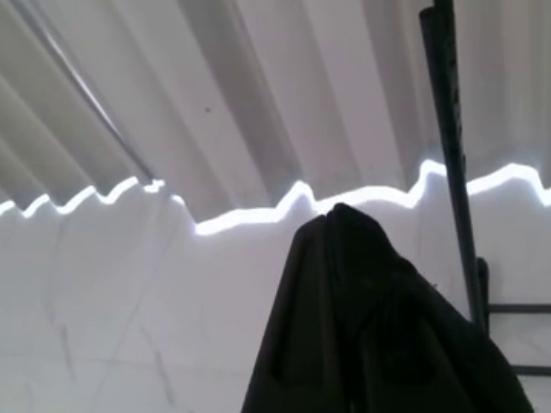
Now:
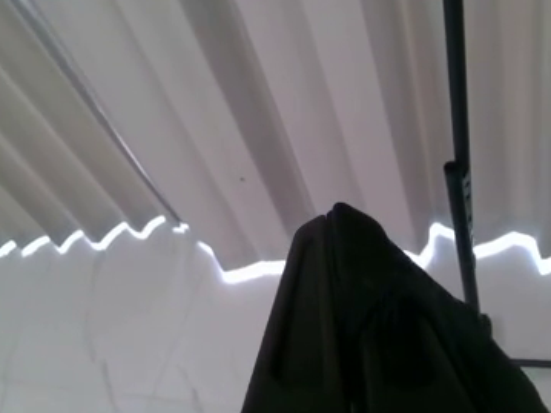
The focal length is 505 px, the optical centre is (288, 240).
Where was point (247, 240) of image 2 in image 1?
[220, 185]
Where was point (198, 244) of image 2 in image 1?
[171, 198]
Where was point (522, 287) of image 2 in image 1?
[523, 222]
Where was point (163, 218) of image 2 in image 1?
[134, 179]
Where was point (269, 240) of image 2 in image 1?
[243, 184]
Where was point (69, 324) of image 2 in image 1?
[30, 289]
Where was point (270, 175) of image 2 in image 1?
[236, 107]
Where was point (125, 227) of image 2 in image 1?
[91, 192]
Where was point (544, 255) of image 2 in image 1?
[546, 185]
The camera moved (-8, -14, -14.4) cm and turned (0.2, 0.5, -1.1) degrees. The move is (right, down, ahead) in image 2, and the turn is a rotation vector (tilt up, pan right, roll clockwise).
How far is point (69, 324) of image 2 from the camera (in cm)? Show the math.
Same point in image 1: (30, 289)
Lens distortion: small
Without the rotation = (30, 289) rotated by (-0.2, -0.5, 1.1) degrees = (23, 286)
Disparity in x = 23 − 69 = -46 px
Pixels from centre = 23 − 288 = -265 px
Depth = (focal length × move right − pixels from centre × move ahead) ÷ disparity = (505 × (-8) − (-265) × (-14.4)) ÷ (-46) = (-4040 − 3816) ÷ (-46) = -7856 ÷ (-46) = 170.8 cm
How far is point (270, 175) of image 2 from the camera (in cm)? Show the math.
Same point in image 1: (236, 107)
Lens distortion: small
Without the rotation = (236, 107) rotated by (-0.2, -0.5, 1.1) degrees = (234, 108)
Disparity in y = 108 − 175 = -67 px
Pixels from centre = 108 − 240 = -132 px
Depth = (focal length × move down − pixels from centre × move ahead) ÷ disparity = (505 × (-14) − (-132) × (-14.4)) ÷ (-67) = (-7070 − 1900.8) ÷ (-67) = -8970.8 ÷ (-67) = 133.9 cm
